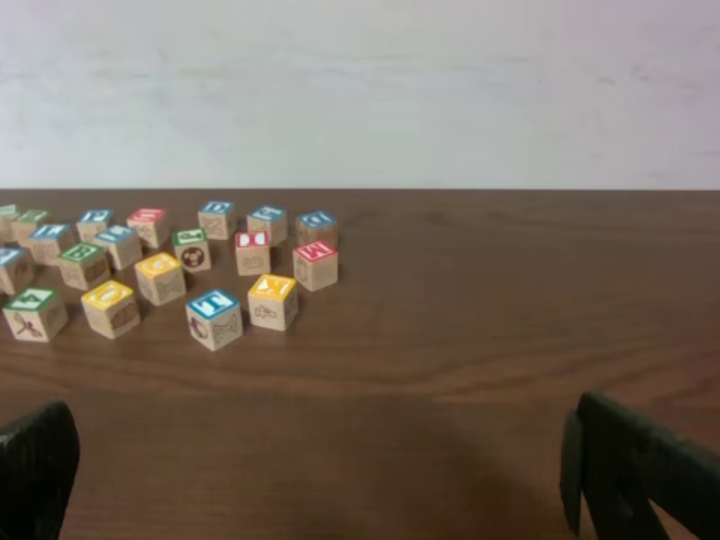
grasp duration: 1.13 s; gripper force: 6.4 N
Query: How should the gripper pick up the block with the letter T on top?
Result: Close the jaws gently on two opposite side faces and lift it straight up.
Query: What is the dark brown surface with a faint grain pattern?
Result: It is a tabletop with a wood-grain look.
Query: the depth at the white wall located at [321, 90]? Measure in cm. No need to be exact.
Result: 55 cm
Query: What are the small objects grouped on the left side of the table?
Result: Wooden alphabet blocks
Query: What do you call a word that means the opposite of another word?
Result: A word with the opposite meaning is called an antonym.
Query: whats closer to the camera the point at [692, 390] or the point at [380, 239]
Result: The point at [692, 390]
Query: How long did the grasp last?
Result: The grasp lasted 1.13 s.
